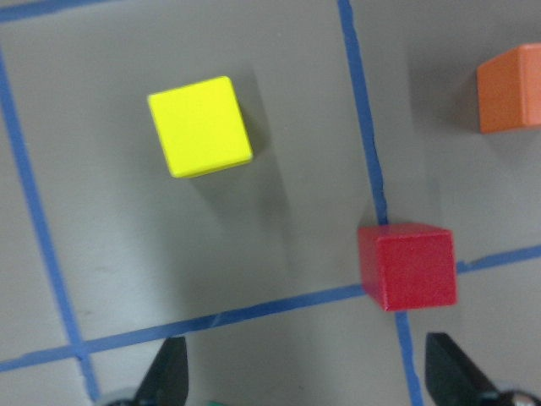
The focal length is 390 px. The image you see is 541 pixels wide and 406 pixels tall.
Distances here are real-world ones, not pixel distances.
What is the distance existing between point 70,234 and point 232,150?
0.522 feet

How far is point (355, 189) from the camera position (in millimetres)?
312

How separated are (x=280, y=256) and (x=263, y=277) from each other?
2.2 cm

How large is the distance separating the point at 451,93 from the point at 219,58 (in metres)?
0.181

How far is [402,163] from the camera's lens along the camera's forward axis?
1.015 feet

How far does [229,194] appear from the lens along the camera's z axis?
0.311 m

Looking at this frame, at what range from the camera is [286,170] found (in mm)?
309

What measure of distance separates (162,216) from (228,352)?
124 mm

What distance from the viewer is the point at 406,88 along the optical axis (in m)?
0.303

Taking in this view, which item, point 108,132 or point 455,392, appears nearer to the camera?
point 455,392

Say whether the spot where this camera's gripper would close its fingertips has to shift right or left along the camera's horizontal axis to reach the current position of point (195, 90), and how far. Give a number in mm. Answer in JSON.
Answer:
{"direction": "left", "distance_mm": 61}

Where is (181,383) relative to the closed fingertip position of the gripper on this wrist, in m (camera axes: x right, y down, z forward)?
(-0.045, 0.006, -0.022)

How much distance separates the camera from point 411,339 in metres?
0.323

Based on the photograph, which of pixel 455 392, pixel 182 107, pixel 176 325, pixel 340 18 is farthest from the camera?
pixel 176 325

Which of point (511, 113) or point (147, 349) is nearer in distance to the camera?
point (511, 113)

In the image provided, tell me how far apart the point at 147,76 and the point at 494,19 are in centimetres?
27.0

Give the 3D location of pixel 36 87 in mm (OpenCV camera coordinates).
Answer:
(-181, -90, 300)

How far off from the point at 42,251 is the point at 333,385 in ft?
0.855

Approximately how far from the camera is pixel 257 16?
0.976 feet

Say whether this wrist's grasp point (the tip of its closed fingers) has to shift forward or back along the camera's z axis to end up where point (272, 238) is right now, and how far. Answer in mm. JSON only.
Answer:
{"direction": "forward", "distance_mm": 155}

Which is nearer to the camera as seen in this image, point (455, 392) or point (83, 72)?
point (455, 392)

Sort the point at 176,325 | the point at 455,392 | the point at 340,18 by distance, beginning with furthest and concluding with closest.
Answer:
the point at 176,325 → the point at 340,18 → the point at 455,392

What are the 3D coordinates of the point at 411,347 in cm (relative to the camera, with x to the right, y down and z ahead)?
(11.4, 11.8, 32.4)

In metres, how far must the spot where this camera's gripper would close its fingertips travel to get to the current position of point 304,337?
0.170

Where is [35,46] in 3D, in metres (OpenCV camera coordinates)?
(-0.180, -0.121, 0.297)

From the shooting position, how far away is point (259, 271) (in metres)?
0.317

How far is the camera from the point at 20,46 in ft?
0.973
